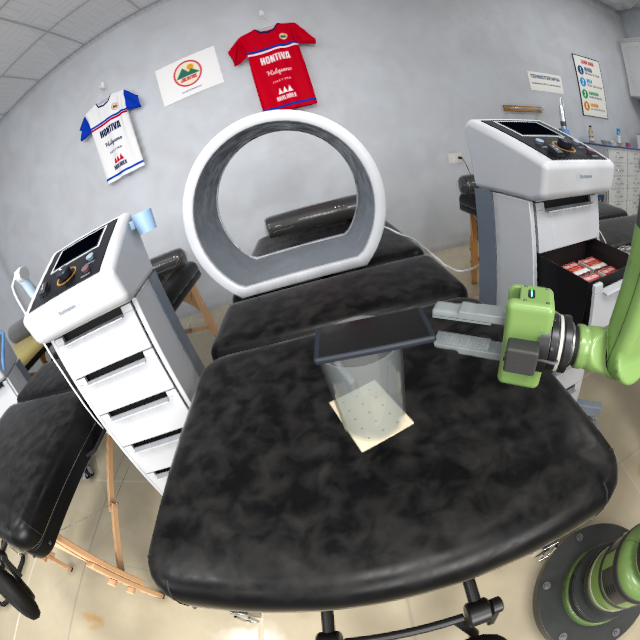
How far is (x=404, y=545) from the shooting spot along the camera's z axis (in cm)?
27.4

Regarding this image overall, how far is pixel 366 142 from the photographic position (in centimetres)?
208.4

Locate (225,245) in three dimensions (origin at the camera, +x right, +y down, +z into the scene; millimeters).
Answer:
(-369, -291, 1125)

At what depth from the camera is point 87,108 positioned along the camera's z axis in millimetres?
1637

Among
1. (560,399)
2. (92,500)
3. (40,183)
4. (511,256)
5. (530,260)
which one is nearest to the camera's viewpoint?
(560,399)

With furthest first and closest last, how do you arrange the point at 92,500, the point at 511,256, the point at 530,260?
1. the point at 92,500
2. the point at 511,256
3. the point at 530,260

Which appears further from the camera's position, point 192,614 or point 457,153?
point 457,153

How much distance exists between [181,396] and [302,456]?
0.456 meters

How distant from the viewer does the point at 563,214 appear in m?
0.527

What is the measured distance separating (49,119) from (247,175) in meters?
2.184

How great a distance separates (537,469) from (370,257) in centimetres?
78.7

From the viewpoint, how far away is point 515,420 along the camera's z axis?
1.196ft

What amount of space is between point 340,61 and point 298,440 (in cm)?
251.9

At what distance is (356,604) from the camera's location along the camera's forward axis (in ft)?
0.808

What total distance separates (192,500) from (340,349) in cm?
33.1

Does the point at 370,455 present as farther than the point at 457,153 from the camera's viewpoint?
No

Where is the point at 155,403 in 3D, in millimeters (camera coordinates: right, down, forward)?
(-424, 215, 684)

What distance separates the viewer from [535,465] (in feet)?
0.970

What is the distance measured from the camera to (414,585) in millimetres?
239

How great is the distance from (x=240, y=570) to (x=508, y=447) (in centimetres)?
38.7

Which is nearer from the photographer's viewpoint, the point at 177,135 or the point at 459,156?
the point at 177,135

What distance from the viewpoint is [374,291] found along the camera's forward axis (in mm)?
806

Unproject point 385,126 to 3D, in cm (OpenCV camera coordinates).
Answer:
(51.5, -152.0, 201.9)
